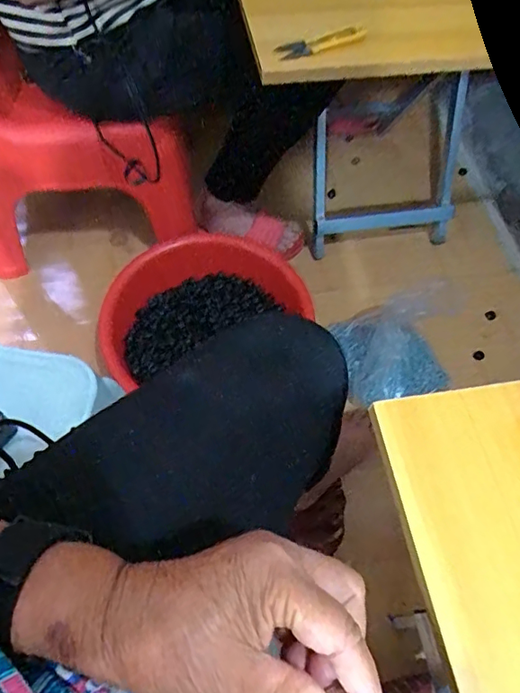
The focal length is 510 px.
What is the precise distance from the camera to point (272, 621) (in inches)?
8.86

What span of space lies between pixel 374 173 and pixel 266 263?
0.471m

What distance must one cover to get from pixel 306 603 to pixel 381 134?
120.5 centimetres

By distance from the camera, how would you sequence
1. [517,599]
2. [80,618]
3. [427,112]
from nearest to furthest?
[80,618], [517,599], [427,112]

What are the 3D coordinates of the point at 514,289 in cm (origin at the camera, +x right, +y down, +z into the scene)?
(52.1, -11.7, 105.2)

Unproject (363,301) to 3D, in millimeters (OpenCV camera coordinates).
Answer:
(207, -89, 1030)

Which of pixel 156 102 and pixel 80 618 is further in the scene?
pixel 156 102

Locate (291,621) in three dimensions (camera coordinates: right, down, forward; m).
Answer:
(0.014, 0.120, 0.224)

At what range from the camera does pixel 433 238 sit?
1.100m

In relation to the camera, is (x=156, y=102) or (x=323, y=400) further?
(x=156, y=102)

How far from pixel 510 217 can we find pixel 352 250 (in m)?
0.366

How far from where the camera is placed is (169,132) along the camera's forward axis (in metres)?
0.899

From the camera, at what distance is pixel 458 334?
1.023 m

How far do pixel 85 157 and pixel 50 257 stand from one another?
0.277m

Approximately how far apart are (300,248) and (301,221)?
0.055 metres

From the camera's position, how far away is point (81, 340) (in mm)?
973

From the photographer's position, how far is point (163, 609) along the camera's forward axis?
222mm

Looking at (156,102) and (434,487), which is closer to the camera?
(434,487)

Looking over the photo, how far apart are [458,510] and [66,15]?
717 mm

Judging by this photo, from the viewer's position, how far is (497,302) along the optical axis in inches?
40.73

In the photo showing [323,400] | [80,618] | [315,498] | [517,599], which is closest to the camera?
[80,618]

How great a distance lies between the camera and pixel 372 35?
59.5 centimetres

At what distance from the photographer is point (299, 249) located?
1076 mm
